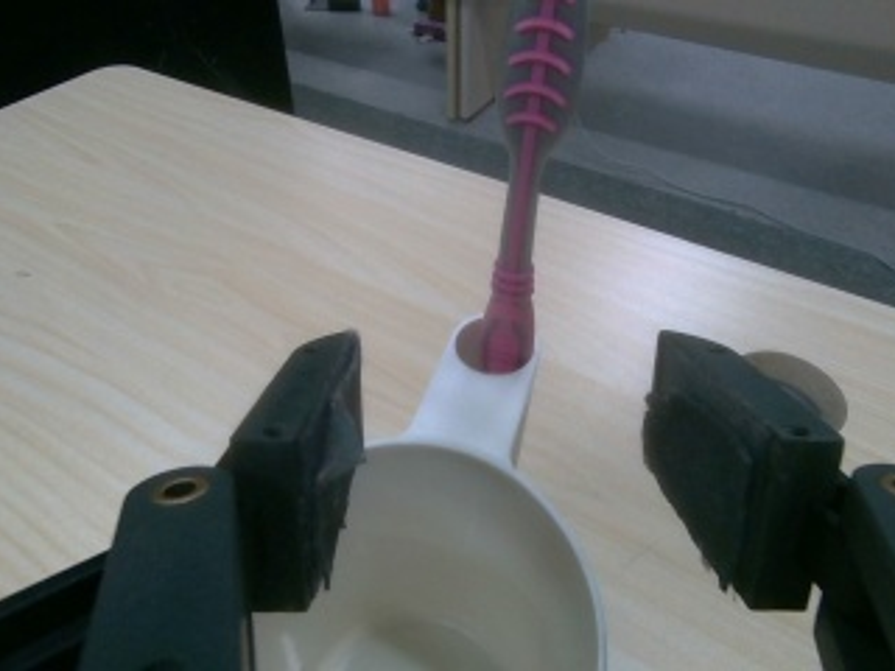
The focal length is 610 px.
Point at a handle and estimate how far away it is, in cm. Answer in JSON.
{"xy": [471, 412], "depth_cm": 13.3}
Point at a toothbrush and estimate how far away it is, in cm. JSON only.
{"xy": [530, 102], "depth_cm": 9.9}
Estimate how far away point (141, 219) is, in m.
0.35
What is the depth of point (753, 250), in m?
1.31
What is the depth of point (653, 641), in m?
0.19
